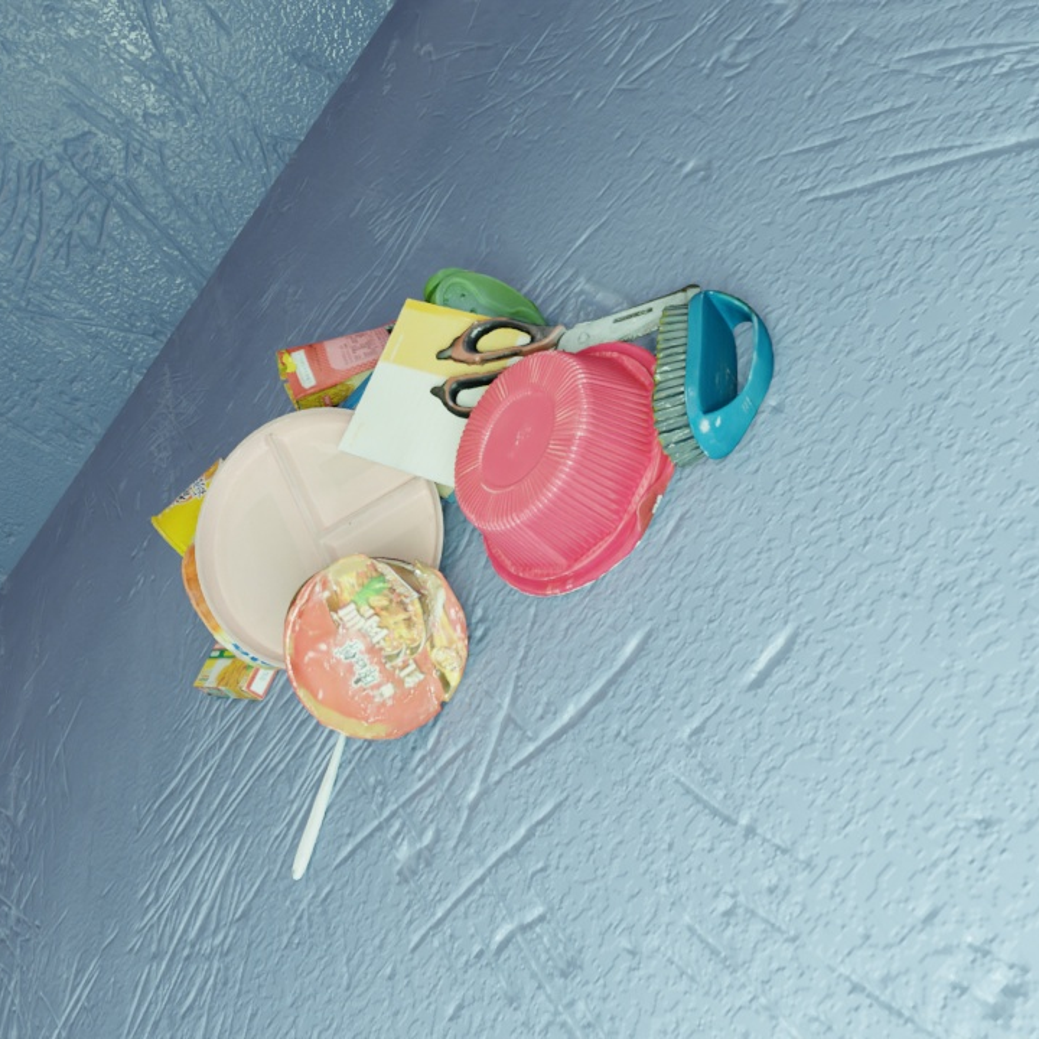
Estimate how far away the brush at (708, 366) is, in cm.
85.2
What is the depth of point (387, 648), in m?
0.956
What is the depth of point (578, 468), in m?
0.895
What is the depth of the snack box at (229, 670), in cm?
137.0
